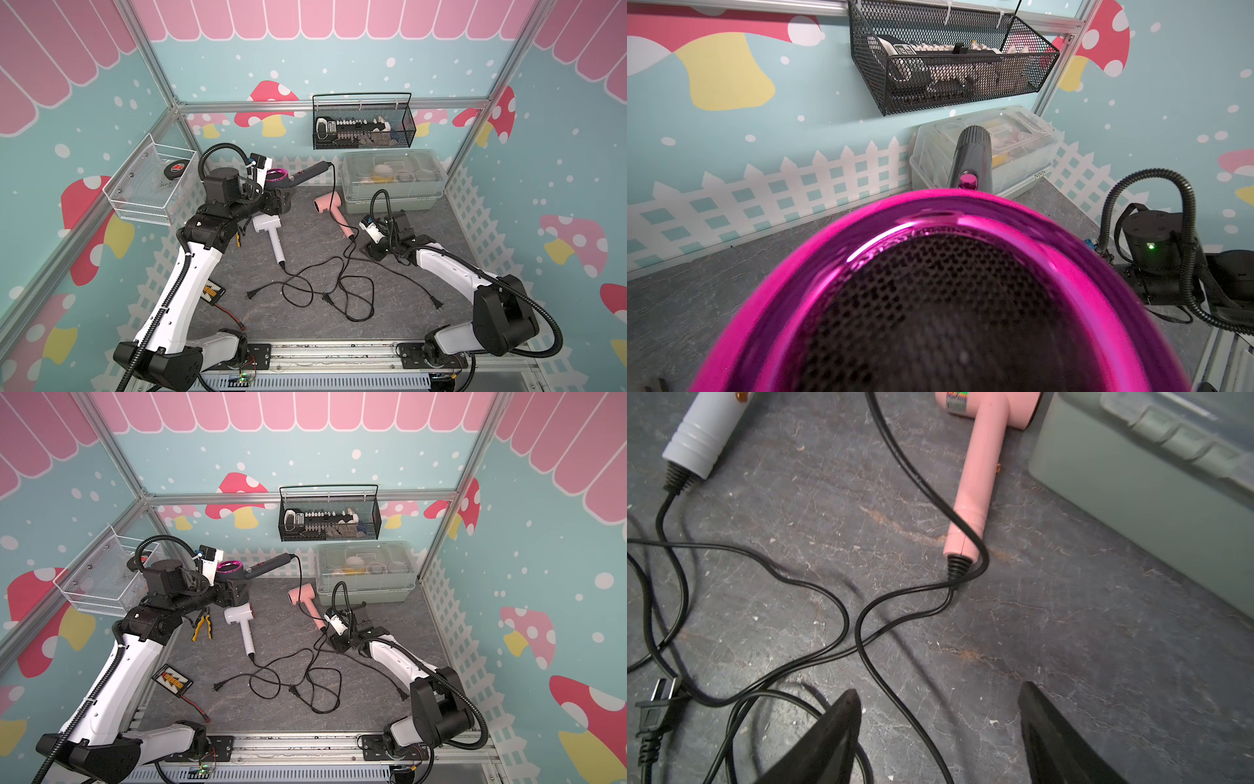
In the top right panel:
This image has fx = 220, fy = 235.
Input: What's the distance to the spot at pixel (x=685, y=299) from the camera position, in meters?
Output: Approximately 0.39 meters
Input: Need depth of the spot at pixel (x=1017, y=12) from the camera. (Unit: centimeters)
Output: Approximately 48 centimeters
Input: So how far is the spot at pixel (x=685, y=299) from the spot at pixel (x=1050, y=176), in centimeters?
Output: Approximately 105 centimeters
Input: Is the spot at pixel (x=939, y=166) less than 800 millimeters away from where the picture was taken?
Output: Yes
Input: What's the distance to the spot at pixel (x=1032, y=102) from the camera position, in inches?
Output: Approximately 32 inches
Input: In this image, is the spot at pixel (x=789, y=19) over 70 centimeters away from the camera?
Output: No
